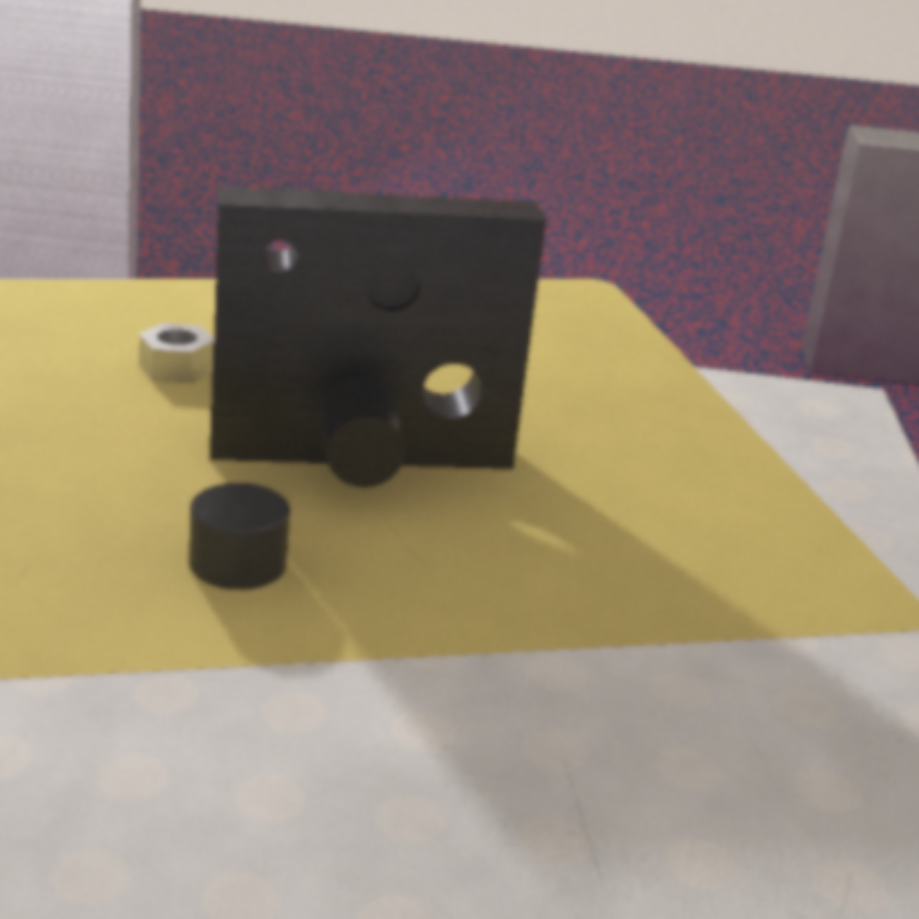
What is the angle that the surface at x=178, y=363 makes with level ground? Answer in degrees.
89 deg

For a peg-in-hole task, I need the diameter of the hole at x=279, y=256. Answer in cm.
1.4 centimeters

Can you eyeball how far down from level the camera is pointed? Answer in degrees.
27 deg

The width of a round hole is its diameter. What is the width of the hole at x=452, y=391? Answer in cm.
2.5 centimeters

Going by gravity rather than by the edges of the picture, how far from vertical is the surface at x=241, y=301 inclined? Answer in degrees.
0 deg

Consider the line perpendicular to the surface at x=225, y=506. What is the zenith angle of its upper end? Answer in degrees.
0 deg

